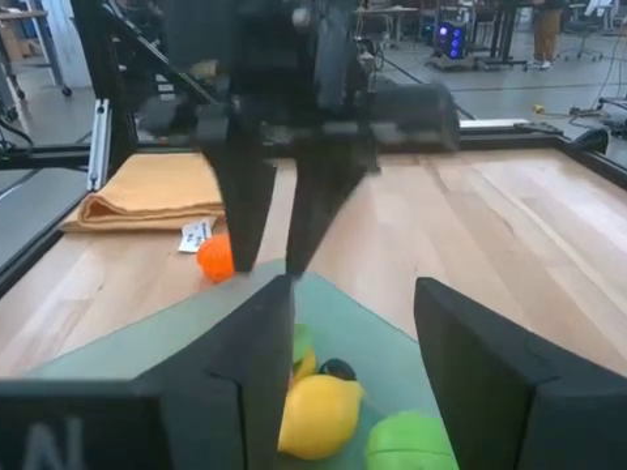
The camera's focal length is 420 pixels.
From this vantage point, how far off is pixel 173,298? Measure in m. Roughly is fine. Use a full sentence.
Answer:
From the lens, pixel 173,298 is about 0.38 m away.
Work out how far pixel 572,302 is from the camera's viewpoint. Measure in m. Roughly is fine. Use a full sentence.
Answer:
The range from the camera to pixel 572,302 is 0.36 m.
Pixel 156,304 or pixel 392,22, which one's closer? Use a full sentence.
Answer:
Comparing how far pixel 392,22 and pixel 156,304 are from the camera, the nearer is pixel 156,304.
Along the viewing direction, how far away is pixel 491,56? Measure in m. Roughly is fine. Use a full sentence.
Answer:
Looking through the camera, pixel 491,56 is about 5.18 m away.
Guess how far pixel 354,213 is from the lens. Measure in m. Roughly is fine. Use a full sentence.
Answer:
Relative to the camera, pixel 354,213 sits at a depth of 0.52 m.
